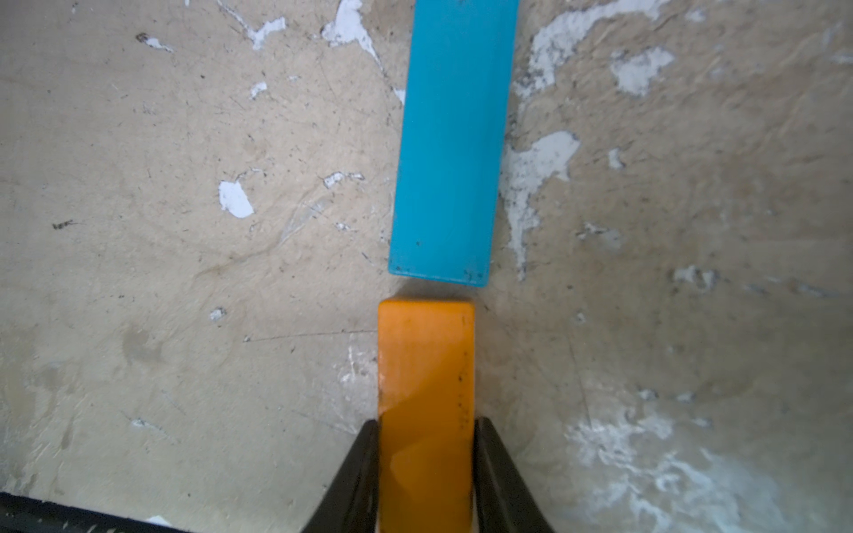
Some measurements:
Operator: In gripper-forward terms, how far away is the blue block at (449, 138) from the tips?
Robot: 1.1 inches
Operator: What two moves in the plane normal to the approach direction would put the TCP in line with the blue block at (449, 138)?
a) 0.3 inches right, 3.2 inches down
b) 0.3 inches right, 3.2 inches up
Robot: b
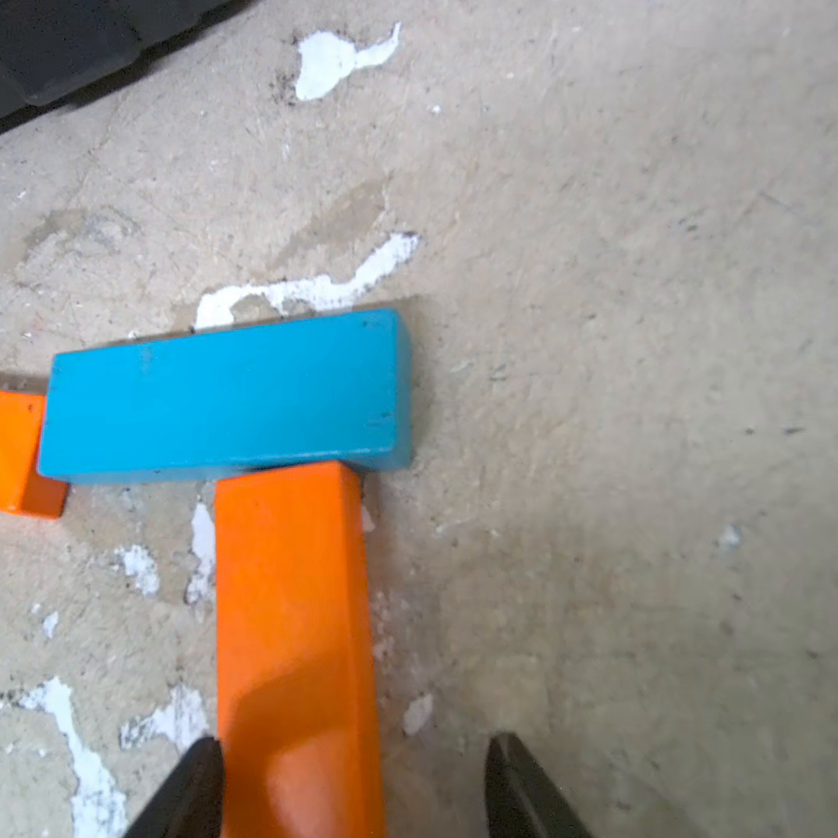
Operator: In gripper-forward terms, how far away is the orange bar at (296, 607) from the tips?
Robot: 0.6 inches
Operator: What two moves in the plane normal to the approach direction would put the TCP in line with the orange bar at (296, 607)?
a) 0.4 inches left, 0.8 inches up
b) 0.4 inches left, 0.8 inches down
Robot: a
